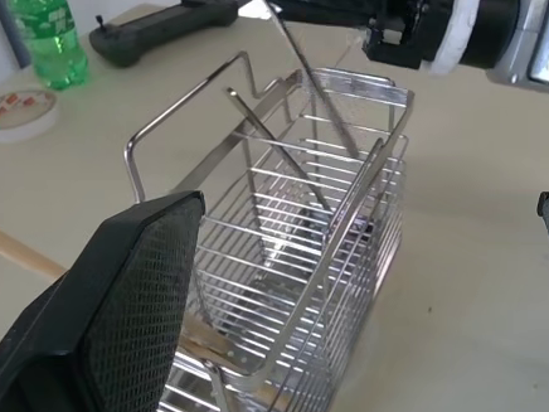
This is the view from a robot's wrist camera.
Operator: Verify: pixel (169, 270) has smaller depth from the camera than pixel (421, 353). Write 1 for yes and 0 for no.
Robot: 1
Operator: Between pixel (64, 67) and pixel (150, 372), which is at greater depth?
Robot: Pixel (64, 67)
Operator: Depth estimate for pixel (427, 403), please.
Robot: Around 292 millimeters
Operator: Tell me how far into the scene pixel (107, 228) sits, measured from the camera.
Robot: Around 77 millimeters
Operator: depth of pixel (398, 389)
Robot: Around 301 millimeters
Operator: Find the distance between pixel (169, 270) and pixel (150, 372).
Robot: Around 16 millimeters
